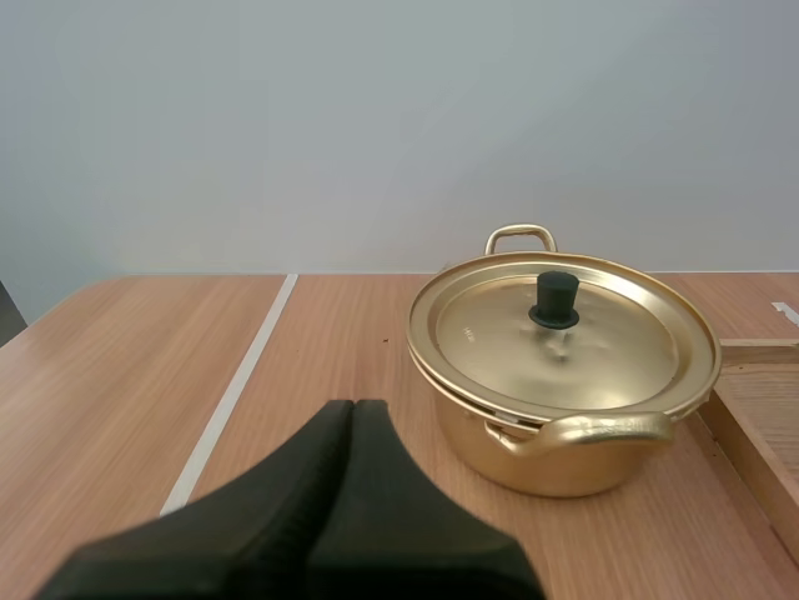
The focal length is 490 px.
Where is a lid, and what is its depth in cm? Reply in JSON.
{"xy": [537, 336], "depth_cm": 26.3}
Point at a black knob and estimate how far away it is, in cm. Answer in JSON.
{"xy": [553, 313], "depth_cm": 26.8}
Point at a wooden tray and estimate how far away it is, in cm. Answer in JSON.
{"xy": [750, 415], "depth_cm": 29.6}
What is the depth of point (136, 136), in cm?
43.2
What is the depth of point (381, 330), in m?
0.409
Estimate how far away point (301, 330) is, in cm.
41.2
